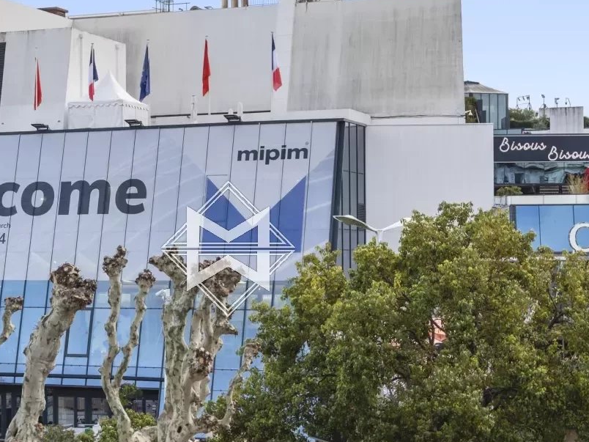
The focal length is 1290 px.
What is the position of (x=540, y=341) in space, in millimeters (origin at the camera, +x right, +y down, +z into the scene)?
(3454, 1695, 18354)

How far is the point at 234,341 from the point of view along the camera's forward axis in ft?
120

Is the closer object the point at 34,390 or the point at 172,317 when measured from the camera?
the point at 34,390

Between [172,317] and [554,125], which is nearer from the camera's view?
[172,317]

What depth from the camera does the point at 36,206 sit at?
137 ft

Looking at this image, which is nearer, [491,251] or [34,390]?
[34,390]

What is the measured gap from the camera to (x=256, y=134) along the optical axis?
131 ft

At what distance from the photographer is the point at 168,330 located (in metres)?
13.5

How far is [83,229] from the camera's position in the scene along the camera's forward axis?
40963 mm

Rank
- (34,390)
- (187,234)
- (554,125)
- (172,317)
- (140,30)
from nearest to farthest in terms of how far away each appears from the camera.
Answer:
(34,390) < (172,317) < (187,234) < (140,30) < (554,125)

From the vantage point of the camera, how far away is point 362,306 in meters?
18.6

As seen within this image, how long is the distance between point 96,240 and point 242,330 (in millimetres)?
6686

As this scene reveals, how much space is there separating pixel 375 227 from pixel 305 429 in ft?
73.8

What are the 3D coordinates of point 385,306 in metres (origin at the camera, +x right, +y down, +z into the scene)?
(1.29, 1.22, 18.38)

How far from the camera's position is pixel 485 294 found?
18314 millimetres

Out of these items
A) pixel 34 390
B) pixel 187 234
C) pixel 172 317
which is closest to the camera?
pixel 34 390

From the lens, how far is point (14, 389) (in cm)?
4113

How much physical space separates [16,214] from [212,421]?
2913 centimetres

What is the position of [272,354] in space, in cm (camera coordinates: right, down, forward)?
(-34, 211, 2043)

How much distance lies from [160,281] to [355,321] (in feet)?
69.5

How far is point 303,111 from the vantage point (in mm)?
49692

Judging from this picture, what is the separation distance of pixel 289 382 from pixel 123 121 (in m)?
25.3

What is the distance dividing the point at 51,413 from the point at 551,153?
31206 mm
